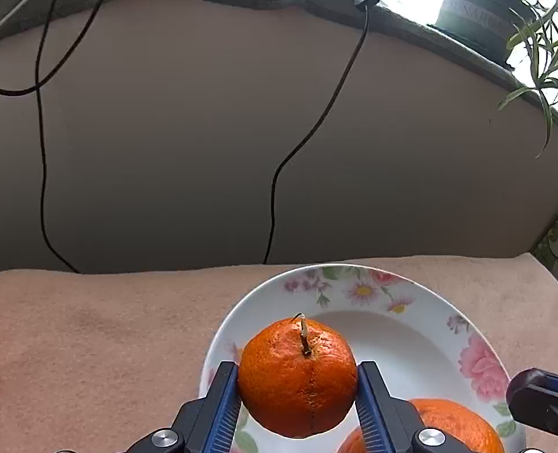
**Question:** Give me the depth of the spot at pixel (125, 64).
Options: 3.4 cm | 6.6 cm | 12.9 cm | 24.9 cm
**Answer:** 24.9 cm

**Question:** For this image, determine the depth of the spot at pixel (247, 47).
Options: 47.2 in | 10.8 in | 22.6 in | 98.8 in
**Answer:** 10.8 in

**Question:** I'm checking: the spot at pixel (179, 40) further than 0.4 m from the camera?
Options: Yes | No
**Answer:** No

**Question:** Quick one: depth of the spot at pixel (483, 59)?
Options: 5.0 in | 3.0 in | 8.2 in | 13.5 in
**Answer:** 13.5 in

